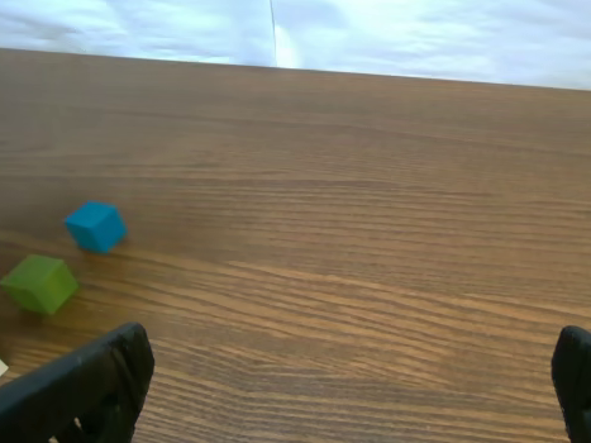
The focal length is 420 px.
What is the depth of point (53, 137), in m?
0.450
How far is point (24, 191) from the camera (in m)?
0.376
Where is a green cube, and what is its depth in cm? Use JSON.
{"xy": [39, 282], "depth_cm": 26.0}
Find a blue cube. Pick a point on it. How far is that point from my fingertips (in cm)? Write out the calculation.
Where the fingertips would meet: at (349, 346), depth ≈ 9.9 cm
Blue cube: at (95, 225), depth ≈ 30.3 cm
Forward = object depth - fingertip depth = 30.3 - 9.9 = 20.4 cm
Right of the fingertips ≈ -18.6 cm
Down from the fingertips ≈ -2.6 cm
Total distance = √(forward² + right² + down²) = √(20.4² + (-18.6)² + (-2.6)²) = 27.7 cm
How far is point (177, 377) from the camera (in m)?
0.239
